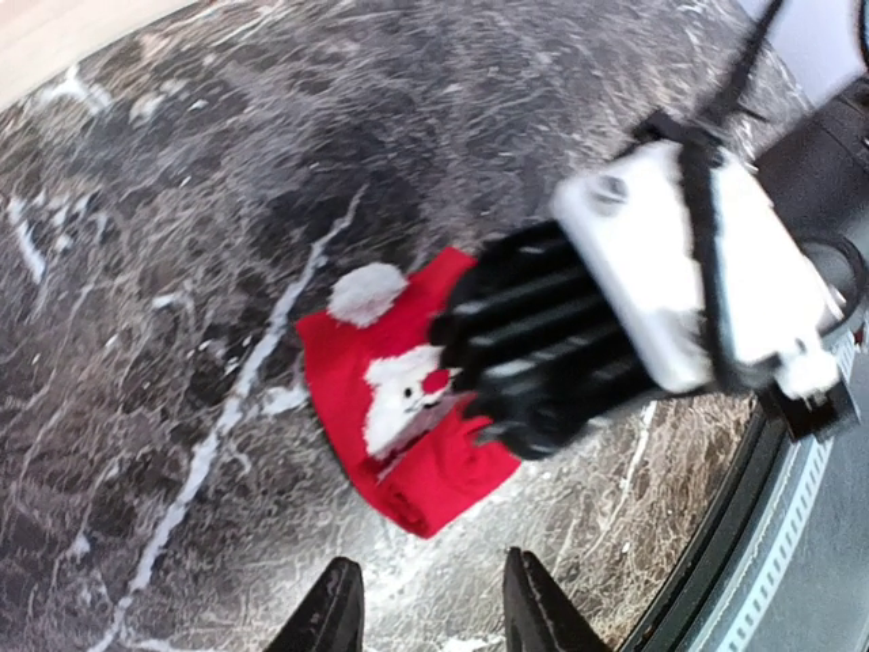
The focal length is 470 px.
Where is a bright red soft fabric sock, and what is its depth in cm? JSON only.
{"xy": [399, 435], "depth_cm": 15.5}
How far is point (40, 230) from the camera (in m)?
0.131
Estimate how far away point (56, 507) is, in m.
0.120
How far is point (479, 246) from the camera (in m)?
0.188
